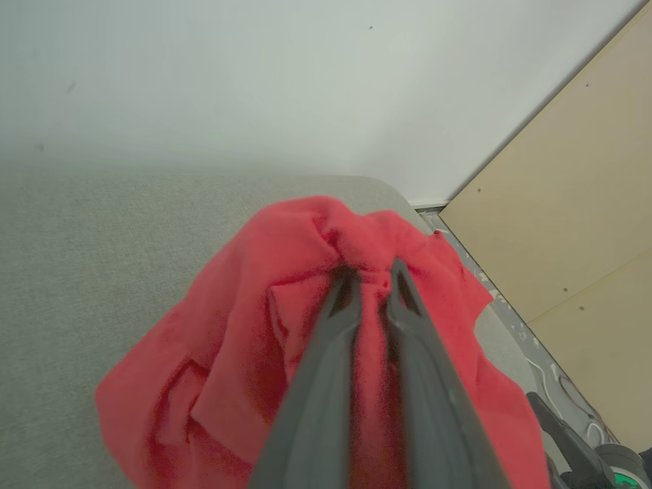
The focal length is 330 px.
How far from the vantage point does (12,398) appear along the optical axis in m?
0.214

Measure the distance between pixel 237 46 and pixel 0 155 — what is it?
32.8cm

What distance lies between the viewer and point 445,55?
0.668m

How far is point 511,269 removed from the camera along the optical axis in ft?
3.487

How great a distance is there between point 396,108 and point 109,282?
0.659 meters

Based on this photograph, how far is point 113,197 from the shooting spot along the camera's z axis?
1.171ft

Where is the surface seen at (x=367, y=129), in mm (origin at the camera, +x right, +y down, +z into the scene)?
(98, -266, 754)

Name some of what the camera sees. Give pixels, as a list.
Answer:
- red cloth (217,352)

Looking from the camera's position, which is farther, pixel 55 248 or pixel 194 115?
pixel 194 115

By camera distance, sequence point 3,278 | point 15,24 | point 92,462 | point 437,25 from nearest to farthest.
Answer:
point 92,462 → point 3,278 → point 15,24 → point 437,25

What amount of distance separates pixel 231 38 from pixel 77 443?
46.6 centimetres

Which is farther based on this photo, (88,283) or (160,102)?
(160,102)

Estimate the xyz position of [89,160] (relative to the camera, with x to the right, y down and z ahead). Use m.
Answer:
(-0.336, -0.120, 0.498)

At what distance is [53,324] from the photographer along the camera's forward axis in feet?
0.822

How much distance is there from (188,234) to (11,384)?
185 millimetres

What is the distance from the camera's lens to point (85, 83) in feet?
1.355

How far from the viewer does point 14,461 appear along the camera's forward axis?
7.73 inches

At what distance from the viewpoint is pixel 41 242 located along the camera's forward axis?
28.7cm
